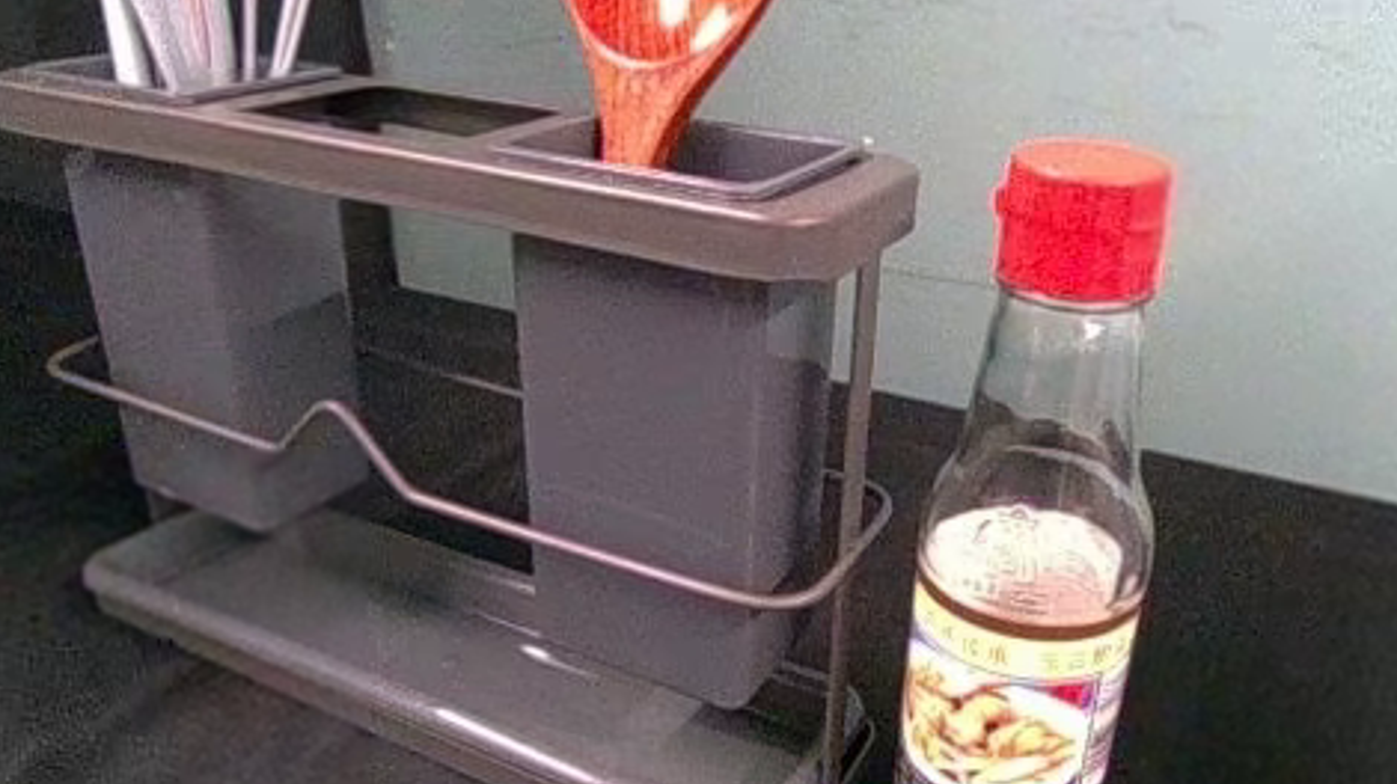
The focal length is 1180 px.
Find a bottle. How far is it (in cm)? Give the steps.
Pixel: (1035, 533)
Endpoints: (928, 510), (1153, 555)
Size in pixels = sqrt((1153 - 928)^2 + (555 - 510)^2) = 229 px
True size: about 4.4 cm
Distance = focal length * true size / size in pixels = 1180 * 4.4 / 229 = 22.7 cm
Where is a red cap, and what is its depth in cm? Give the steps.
Pixel: (1083, 200)
Endpoints: (998, 208), (1163, 231)
Size in pixels = sqrt((1163 - 998)^2 + (231 - 208)^2) = 167 px
True size: about 2.8 cm
Distance = focal length * true size / size in pixels = 1180 * 2.8 / 167 = 19.8 cm
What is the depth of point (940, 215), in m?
0.796
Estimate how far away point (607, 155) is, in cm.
25.9
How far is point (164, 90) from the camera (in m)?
0.297
